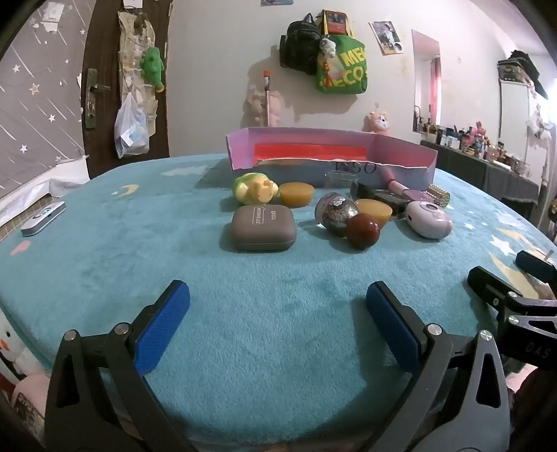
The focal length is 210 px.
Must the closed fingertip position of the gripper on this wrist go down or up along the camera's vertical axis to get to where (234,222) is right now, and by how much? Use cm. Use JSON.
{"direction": "up", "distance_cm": 3.5}

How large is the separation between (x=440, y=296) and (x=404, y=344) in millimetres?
67

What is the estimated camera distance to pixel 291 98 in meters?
1.189

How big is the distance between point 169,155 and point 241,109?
591mm

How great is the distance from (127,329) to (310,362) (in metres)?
0.078

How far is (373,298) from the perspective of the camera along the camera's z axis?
0.322 ft

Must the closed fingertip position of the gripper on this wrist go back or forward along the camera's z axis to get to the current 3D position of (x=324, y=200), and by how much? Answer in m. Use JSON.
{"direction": "forward", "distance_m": 0.043}

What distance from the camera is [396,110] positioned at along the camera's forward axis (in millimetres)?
1204

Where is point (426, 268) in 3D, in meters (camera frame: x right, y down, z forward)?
(0.110, 0.034, 0.127)

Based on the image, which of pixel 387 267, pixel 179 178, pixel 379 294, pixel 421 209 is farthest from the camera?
pixel 179 178

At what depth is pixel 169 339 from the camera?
80 mm

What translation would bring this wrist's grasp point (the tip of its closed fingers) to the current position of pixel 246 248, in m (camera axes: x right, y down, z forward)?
(-0.021, -0.016, 0.019)

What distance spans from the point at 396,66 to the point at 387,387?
1.723 metres

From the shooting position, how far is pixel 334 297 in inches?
4.45

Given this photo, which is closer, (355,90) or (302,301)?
(302,301)

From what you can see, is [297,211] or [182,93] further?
[182,93]

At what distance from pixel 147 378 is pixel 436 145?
5.503 feet

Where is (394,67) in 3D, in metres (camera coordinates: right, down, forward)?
(0.833, -1.089, 1.047)

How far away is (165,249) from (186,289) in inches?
2.45

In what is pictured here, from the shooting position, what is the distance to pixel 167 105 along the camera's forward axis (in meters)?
1.163

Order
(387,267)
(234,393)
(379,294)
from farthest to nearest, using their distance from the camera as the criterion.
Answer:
(387,267) > (379,294) > (234,393)

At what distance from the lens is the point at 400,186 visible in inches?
9.79

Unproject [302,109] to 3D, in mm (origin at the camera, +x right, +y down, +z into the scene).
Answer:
(163, -716, 1221)

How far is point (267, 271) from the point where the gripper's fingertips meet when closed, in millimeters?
7

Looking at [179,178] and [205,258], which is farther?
[179,178]

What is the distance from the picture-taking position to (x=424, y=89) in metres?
1.102

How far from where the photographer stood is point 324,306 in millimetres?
107
